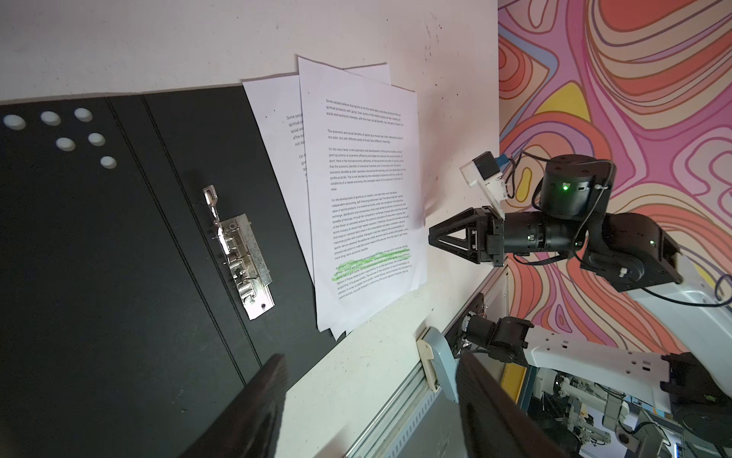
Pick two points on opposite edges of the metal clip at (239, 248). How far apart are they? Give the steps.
True size ≈ 3.4 cm
Edges: (224, 255), (256, 242)
Apparent size = √((256 - 224)² + (255 - 242)²) = 35 px
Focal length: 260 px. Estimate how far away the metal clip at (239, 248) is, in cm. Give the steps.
Distance = focal length · true size / apparent size = 260 · 3.4 / 35 = 25.3 cm
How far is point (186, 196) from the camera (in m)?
0.216
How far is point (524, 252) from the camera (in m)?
0.371
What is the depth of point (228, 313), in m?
0.249
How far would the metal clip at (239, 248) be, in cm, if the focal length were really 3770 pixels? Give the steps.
Distance = focal length · true size / apparent size = 3770 · 3.4 / 35 = 366.2 cm
